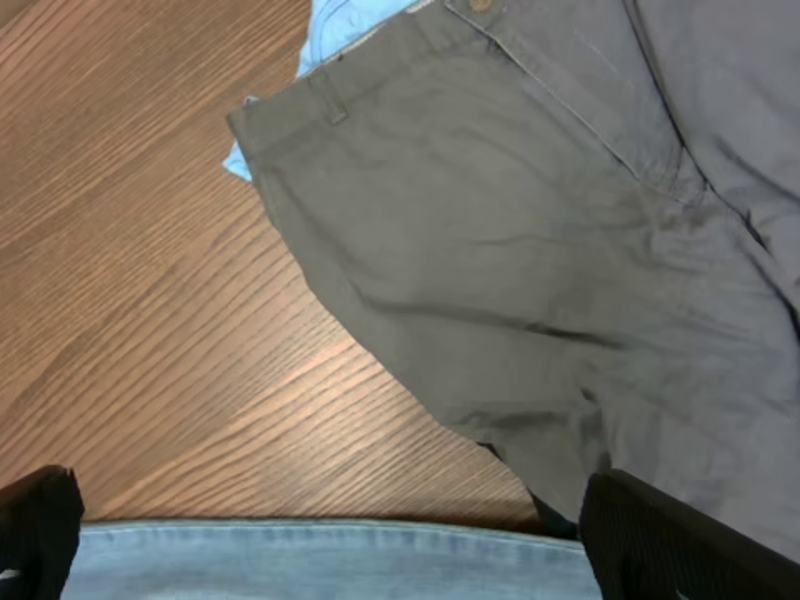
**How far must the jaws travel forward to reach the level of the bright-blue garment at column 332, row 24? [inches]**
13.9in.

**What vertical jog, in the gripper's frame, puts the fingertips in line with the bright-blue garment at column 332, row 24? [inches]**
Up: 3.5in.

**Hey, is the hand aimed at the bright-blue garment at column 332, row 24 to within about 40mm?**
No.

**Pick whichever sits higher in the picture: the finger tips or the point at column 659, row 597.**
The finger tips.

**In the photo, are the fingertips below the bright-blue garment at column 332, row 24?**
Yes.

